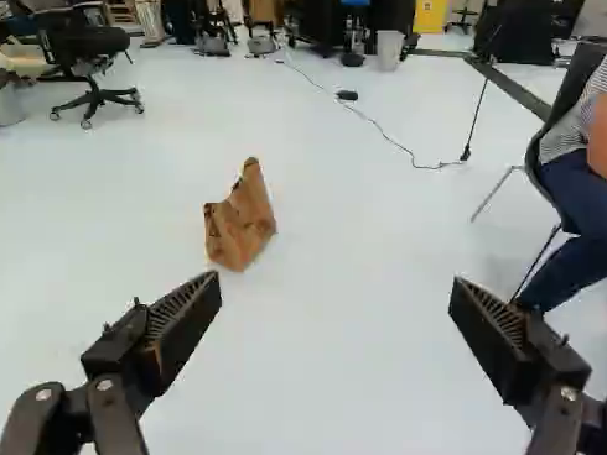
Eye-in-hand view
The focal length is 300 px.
farther from viewpoint the grey bin at (389, 50) vs the spot at pixel (262, 15): the spot at pixel (262, 15)
3D distance between the grey bin at (389, 50) and the spot at pixel (166, 125): 2.6 meters
the spot at pixel (318, 27) distance from lens: 3.8 meters
3D dist the spot at pixel (318, 27) to the spot at pixel (379, 328): 4.1 meters
estimated depth of the spot at pixel (166, 125): 2.4 meters
the spot at pixel (379, 328) z-depth: 1.1 meters
estimated depth of the spot at pixel (98, 132): 2.4 meters
